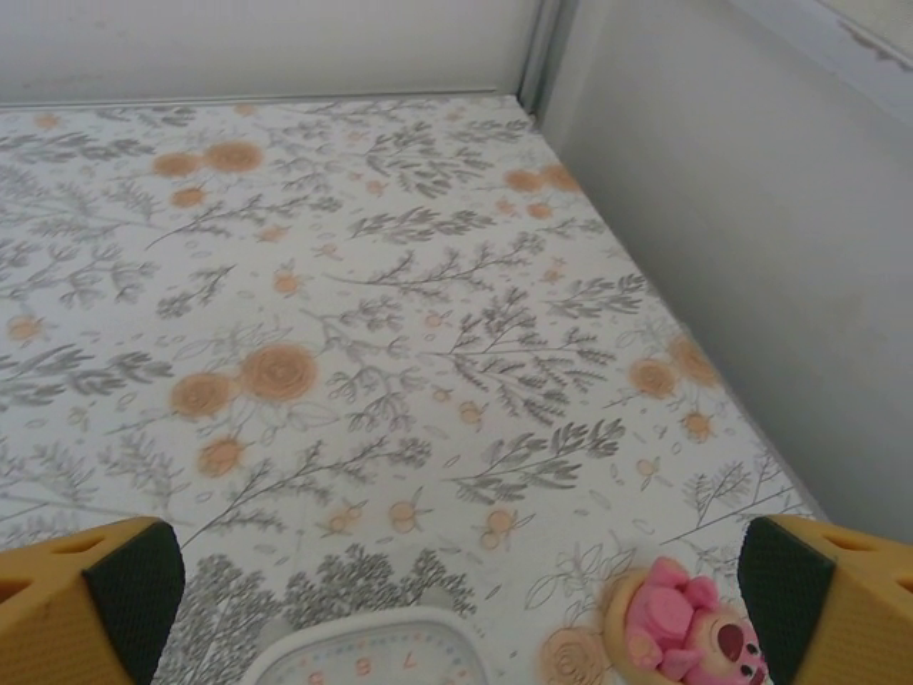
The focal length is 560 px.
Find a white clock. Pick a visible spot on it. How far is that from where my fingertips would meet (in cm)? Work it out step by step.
Where the fingertips would meet: pixel (461, 546), depth ≈ 9.4 cm
White clock: pixel (417, 645), depth ≈ 19.7 cm
Forward = object depth − fingertip depth = 19.7 − 9.4 = 10.3 cm
Right of the fingertips ≈ -1.5 cm
Down from the fingertips ≈ 7.3 cm
Distance = √(forward² + right² + down²) = √(10.3² + (-1.5)² + 7.3²) = 12.7 cm
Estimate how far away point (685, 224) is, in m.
0.503
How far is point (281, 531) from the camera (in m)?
0.256
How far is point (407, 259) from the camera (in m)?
0.380
